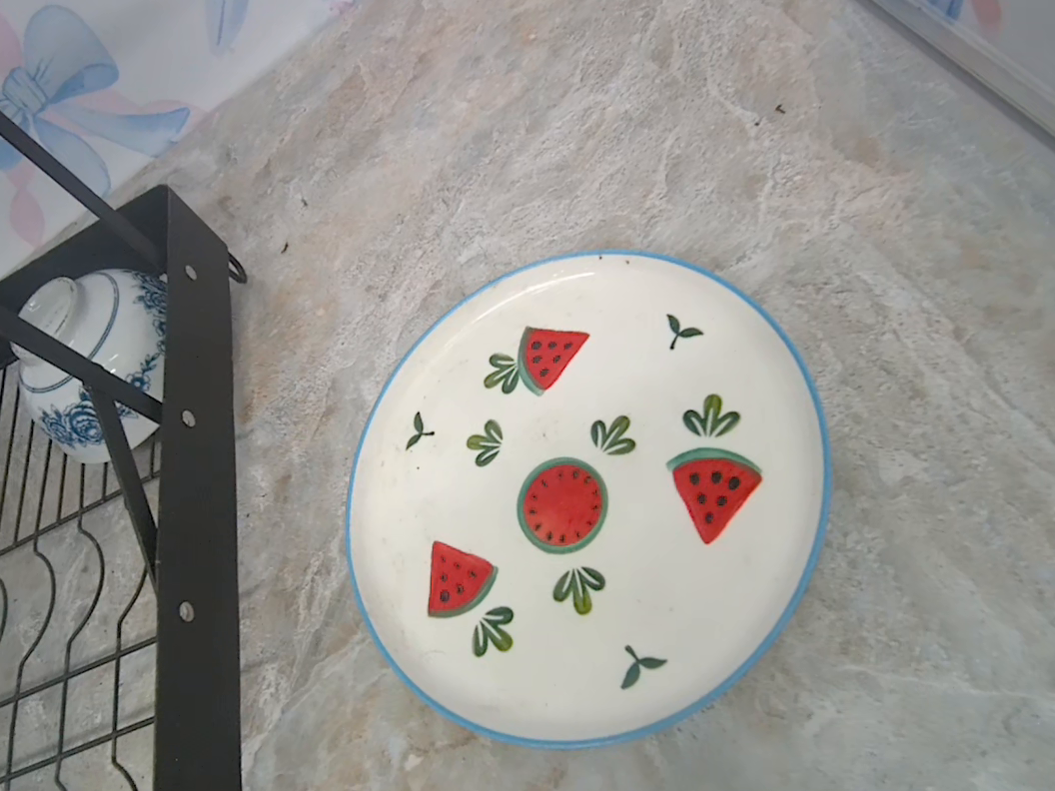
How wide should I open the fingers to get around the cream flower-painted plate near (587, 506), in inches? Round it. 8
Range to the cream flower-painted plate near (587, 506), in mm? 285
